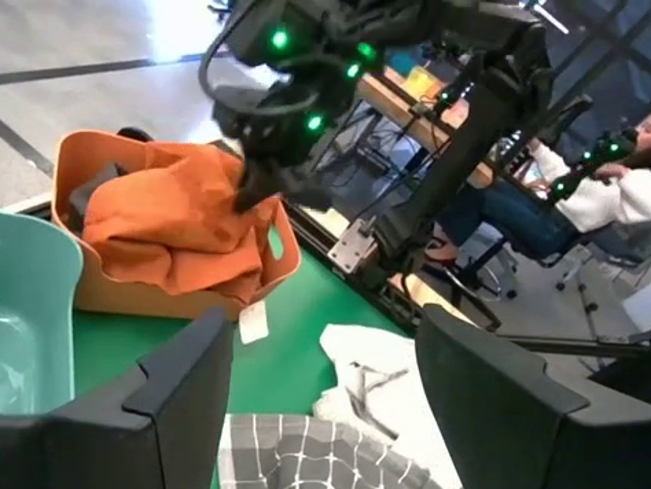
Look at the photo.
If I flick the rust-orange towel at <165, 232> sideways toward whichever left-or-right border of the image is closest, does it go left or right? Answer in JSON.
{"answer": "left"}
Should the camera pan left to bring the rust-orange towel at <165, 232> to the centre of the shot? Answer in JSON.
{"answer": "yes"}
